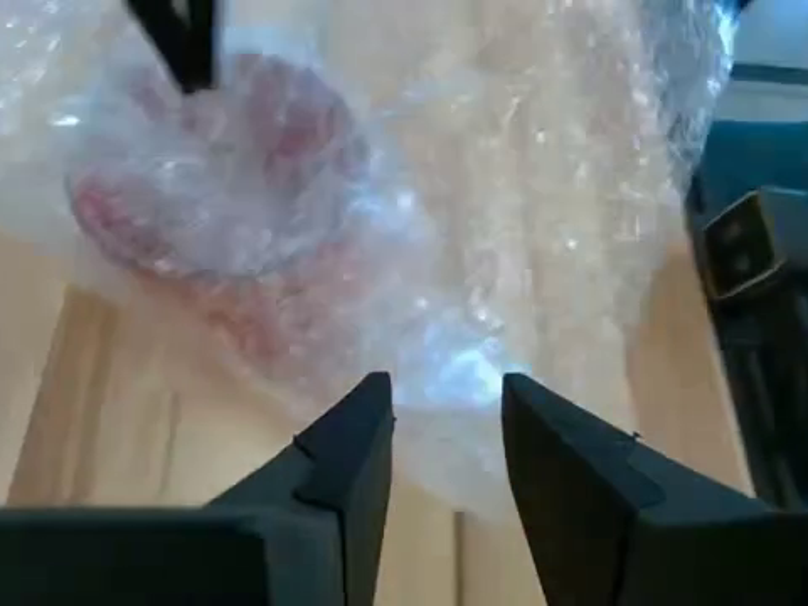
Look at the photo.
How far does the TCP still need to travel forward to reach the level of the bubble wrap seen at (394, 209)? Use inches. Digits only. 7.7
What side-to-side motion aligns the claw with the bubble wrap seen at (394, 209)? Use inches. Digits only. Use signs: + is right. -0.6
